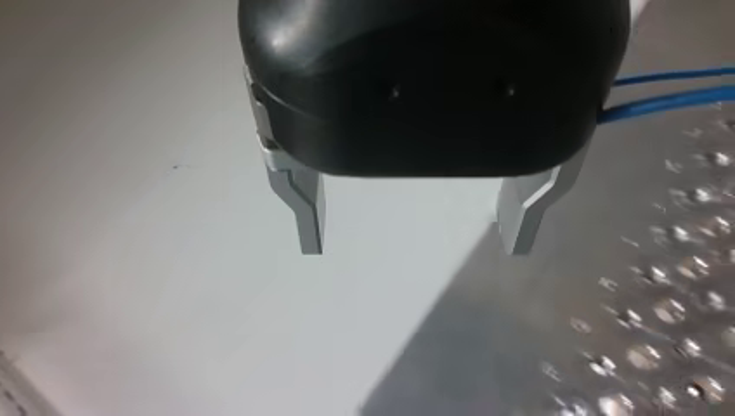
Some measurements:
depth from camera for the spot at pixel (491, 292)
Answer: roughly 205 mm
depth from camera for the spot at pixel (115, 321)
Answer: roughly 1045 mm
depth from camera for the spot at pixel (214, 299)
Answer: roughly 1019 mm
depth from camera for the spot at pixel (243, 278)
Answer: roughly 1026 mm
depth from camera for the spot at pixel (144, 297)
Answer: roughly 1058 mm
